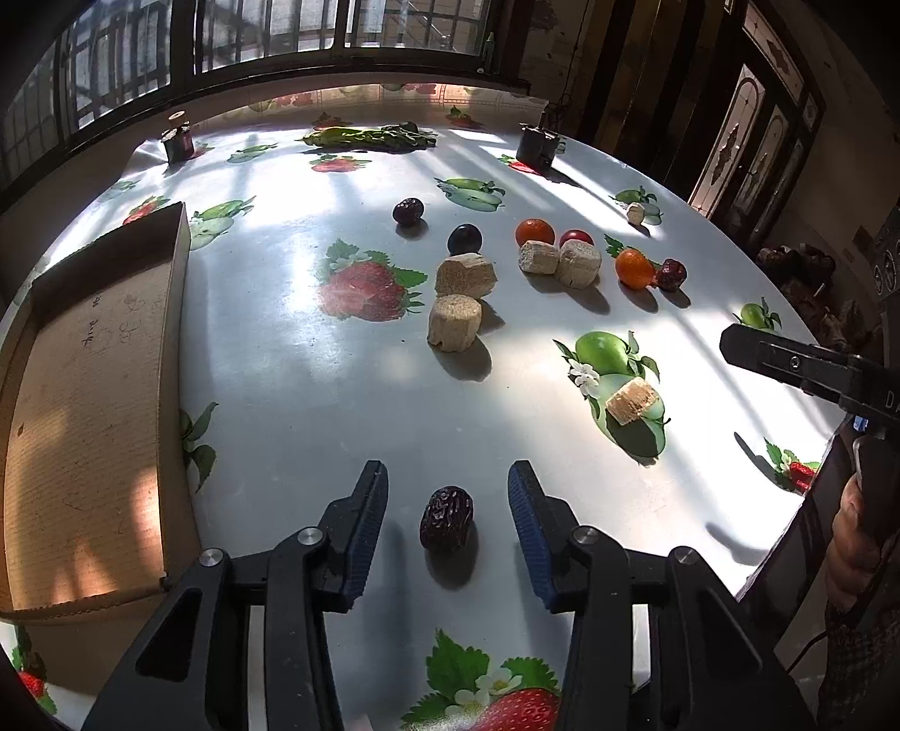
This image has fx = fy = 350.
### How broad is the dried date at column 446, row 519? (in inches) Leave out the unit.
0.7

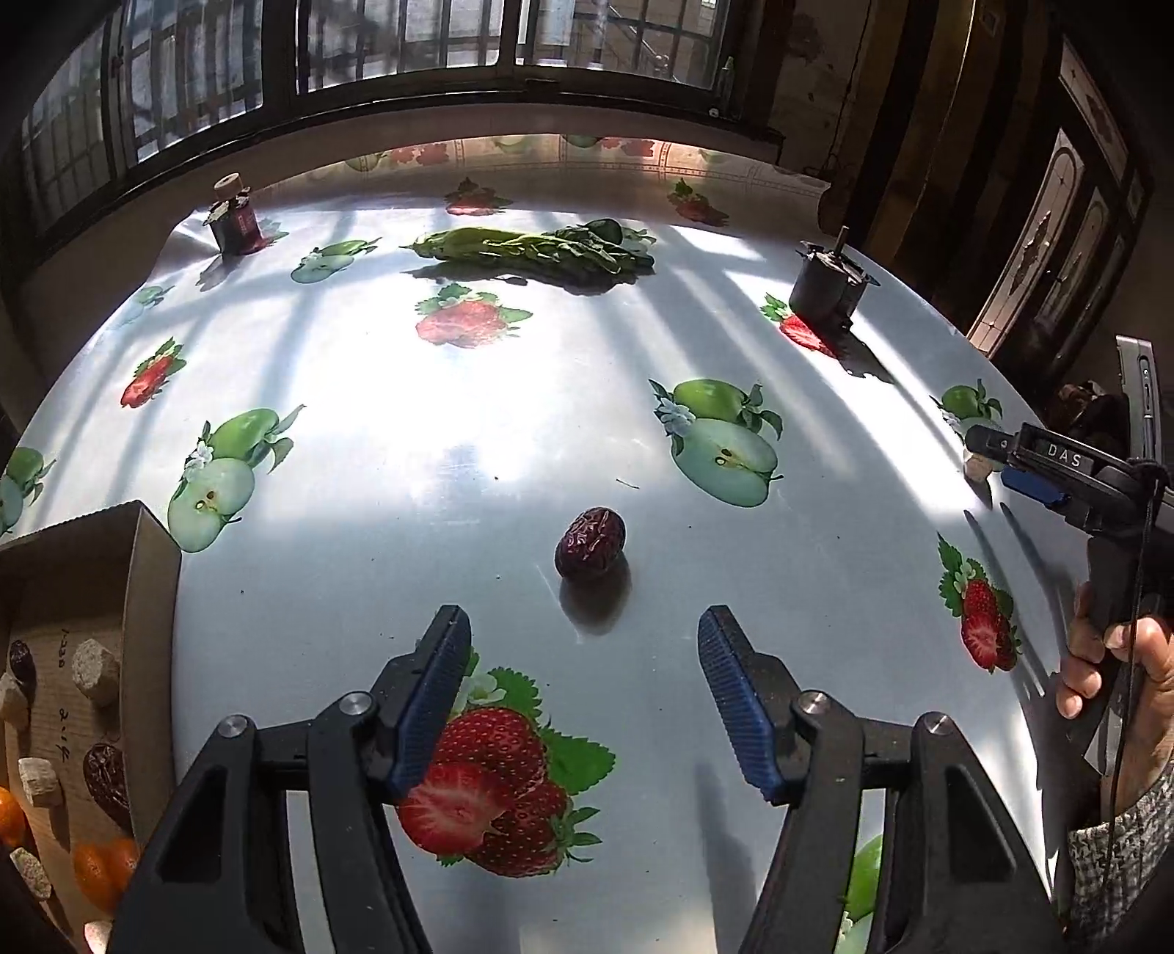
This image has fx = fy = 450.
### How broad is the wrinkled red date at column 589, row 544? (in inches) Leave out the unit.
0.9

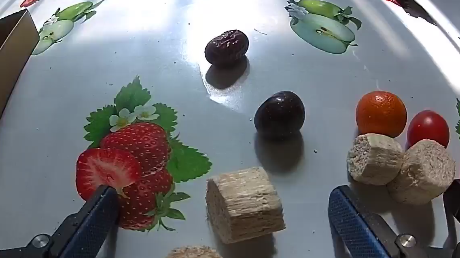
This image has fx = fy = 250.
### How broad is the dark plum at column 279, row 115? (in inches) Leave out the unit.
1.0

